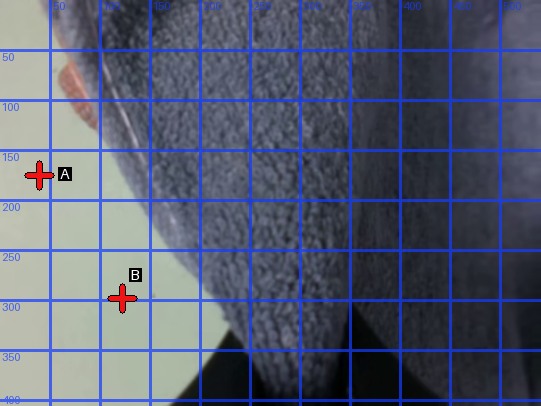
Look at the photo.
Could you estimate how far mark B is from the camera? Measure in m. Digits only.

0.231

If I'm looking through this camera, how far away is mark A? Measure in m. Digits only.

0.233

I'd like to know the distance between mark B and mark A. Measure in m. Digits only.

0.067

